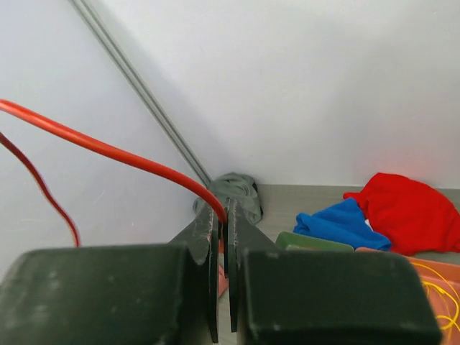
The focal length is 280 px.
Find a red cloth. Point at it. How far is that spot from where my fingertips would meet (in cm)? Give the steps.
Where the fingertips would meet: pixel (225, 206), depth ≈ 14.9 cm
Red cloth: pixel (405, 210), depth ≈ 59.6 cm
Forward = object depth - fingertip depth = 59.6 - 14.9 = 44.7 cm
Right of the fingertips ≈ 37.4 cm
Down from the fingertips ≈ 6.3 cm
Straight-line distance = √(forward² + right² + down²) = √(44.7² + 37.4² + 6.3²) = 58.6 cm
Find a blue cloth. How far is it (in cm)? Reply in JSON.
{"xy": [339, 223], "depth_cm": 65.7}
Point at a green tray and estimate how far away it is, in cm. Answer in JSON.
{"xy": [288, 240], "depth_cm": 71.2}
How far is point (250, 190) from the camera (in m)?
0.87
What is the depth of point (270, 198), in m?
0.89
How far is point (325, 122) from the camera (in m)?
0.66
